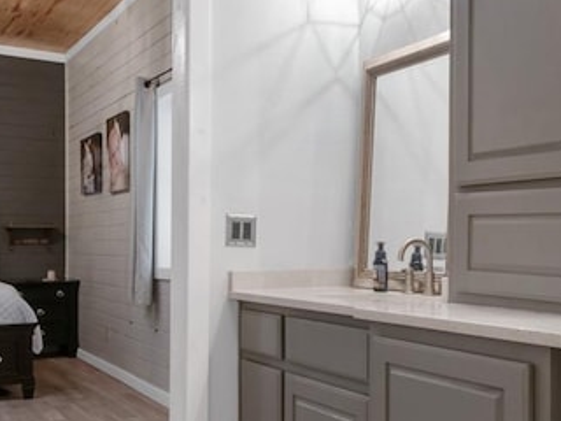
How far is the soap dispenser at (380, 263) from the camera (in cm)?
257.8
